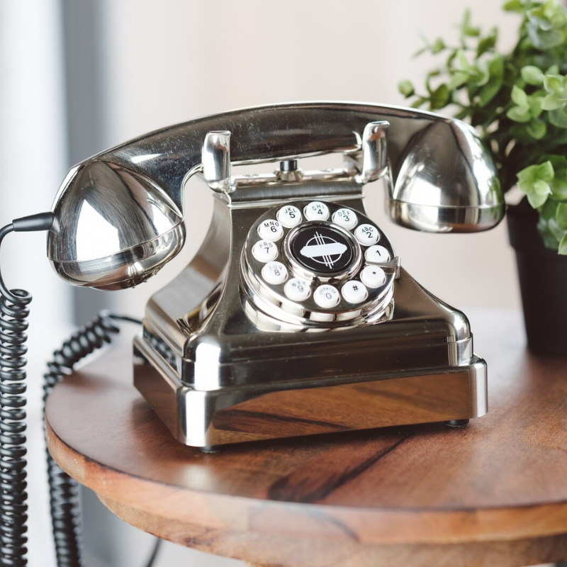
The real-world distance between the spot at pixel x=395, y=164 and the cord plug @ x=34, y=222 is approximately 8.1 in.
The real-world distance between the circular dial plate @ x=320, y=266 and the black dial center disc @ x=322, y=249 is approximately 0.4 in.
The real-world distance between the vintage rotary-style phone @ x=285, y=269 and the spot at pixel x=15, y=81 is approximately 11.7 in.
The real-world distance between the spot at pixel x=236, y=128 and the spot at pixel x=315, y=143 is approximately 1.8 in.
